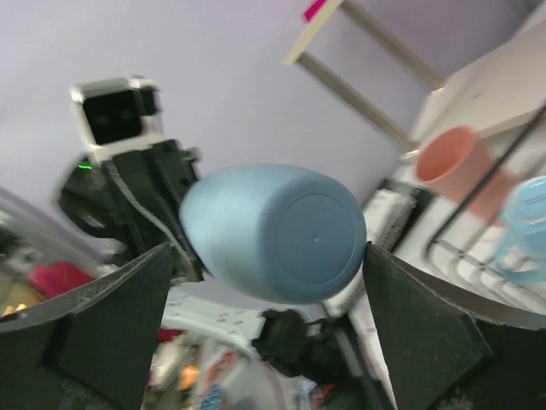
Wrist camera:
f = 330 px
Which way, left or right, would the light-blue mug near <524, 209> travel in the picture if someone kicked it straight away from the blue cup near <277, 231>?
right
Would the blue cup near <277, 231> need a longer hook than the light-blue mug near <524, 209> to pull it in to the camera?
no
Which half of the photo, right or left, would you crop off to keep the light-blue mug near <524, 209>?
left
